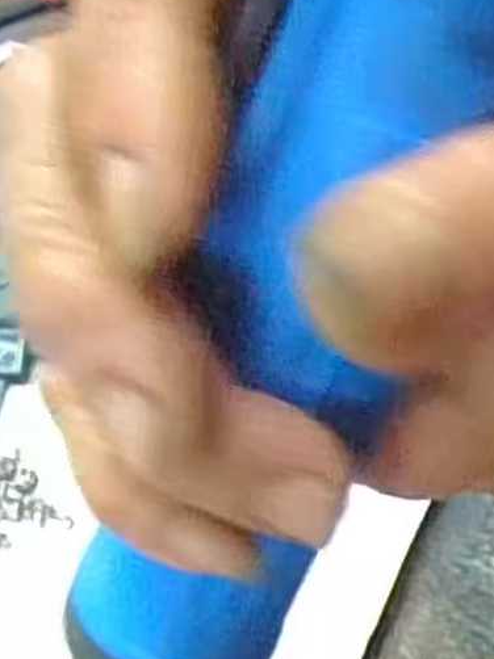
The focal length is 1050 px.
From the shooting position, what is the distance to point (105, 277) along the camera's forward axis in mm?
110

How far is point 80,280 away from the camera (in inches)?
4.38

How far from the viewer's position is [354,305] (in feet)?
0.31

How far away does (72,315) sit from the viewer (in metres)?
0.11

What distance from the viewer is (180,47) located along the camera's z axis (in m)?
0.11

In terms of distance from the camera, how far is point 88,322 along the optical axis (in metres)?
0.11
